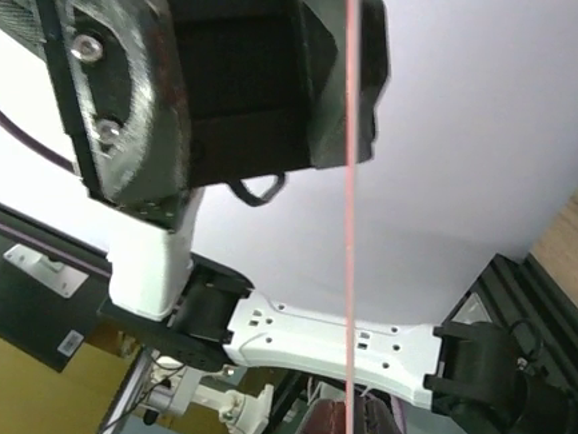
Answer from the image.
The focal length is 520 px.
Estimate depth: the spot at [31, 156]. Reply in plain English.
The spot at [31, 156] appears at a camera distance of 73.3 centimeters.

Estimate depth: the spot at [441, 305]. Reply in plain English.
The spot at [441, 305] appears at a camera distance of 78.0 centimeters.

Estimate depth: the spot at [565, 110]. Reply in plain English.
The spot at [565, 110] appears at a camera distance of 65.7 centimeters.

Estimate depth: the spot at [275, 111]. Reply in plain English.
The spot at [275, 111] appears at a camera distance of 16.6 centimeters.

